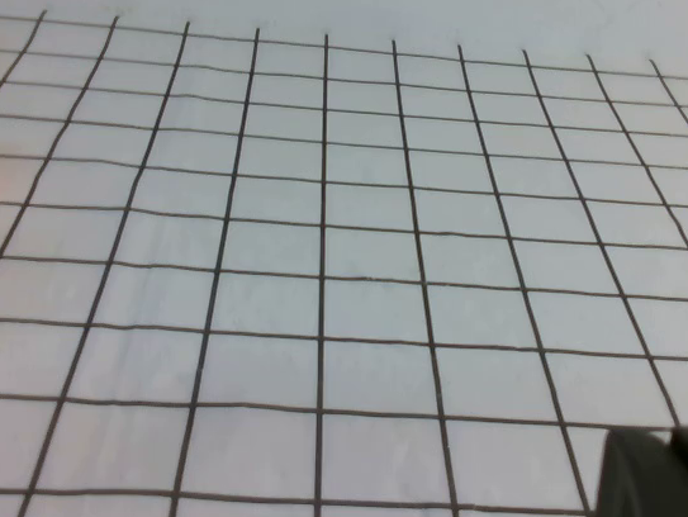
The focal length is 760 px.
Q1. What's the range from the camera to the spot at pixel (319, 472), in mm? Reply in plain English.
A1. 283 mm or so.

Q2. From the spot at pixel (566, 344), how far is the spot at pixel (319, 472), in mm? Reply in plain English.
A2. Estimated: 133 mm.

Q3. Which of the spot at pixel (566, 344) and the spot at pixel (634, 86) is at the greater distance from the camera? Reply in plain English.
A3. I think the spot at pixel (634, 86).

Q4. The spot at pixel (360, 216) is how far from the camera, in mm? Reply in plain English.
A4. Its depth is about 398 mm.

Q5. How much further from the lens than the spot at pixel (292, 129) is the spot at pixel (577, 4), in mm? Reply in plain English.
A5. About 77 mm further away.

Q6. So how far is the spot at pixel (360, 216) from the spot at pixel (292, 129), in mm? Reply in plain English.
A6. Somewhere around 85 mm.

